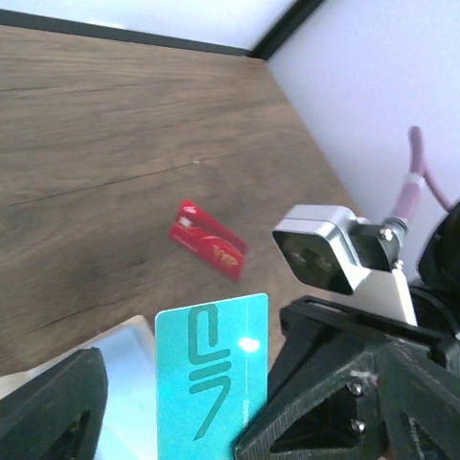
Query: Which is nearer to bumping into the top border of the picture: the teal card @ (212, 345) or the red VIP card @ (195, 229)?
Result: The red VIP card
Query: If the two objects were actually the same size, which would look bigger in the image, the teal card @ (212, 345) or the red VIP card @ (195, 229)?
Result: The teal card
